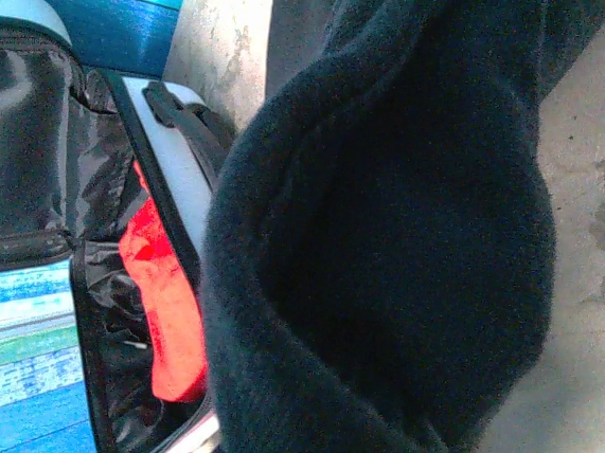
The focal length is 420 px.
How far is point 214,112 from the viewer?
1.283 ft

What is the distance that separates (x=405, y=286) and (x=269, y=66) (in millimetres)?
263

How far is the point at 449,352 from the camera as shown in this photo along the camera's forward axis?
0.09 metres

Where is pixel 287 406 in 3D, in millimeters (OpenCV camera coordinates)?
(-2, 28, 65)

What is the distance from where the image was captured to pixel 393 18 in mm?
103

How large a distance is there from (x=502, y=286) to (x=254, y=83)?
1.029 ft

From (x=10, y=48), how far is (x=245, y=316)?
42.1 centimetres

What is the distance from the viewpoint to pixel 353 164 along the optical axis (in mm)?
107

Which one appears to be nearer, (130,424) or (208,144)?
(208,144)

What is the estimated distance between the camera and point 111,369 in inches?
21.33

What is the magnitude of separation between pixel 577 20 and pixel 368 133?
10.7 cm

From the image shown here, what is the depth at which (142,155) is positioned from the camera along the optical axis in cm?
31.9

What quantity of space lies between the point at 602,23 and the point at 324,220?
15.4 centimetres

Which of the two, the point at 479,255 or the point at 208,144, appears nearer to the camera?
the point at 479,255

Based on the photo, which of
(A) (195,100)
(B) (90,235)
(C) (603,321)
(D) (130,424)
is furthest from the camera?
(B) (90,235)

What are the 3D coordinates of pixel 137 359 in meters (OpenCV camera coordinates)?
(-0.218, 0.175, 0.552)

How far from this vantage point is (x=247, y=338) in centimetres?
7.0

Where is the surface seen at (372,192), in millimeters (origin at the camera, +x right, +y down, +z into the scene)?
(18, -9, 106)

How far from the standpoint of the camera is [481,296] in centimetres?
9.8

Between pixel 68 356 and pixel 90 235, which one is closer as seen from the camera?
pixel 90 235

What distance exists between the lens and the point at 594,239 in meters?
0.17

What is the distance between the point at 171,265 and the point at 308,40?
0.23m

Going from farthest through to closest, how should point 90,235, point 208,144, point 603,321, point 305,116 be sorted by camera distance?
point 90,235 → point 208,144 → point 603,321 → point 305,116
